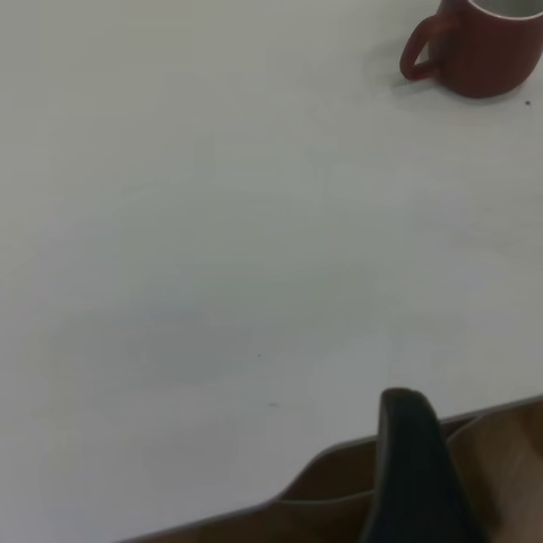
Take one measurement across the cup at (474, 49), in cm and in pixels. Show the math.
Physical size: about 10.8 cm
Edge pixels: (405, 49), (542, 49)
Size in the image = 542 - 405 = 137 px
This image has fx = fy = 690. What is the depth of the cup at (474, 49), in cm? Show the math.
Distance = focal length * physical size / size in the image = 690 * 10.8 / 137 = 54.4 cm
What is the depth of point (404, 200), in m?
0.540
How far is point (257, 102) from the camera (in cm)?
58.0
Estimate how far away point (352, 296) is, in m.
0.500
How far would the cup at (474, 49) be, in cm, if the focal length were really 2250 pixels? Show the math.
Distance = focal length * physical size / size in the image = 2250 * 10.8 / 137 = 177.4 cm
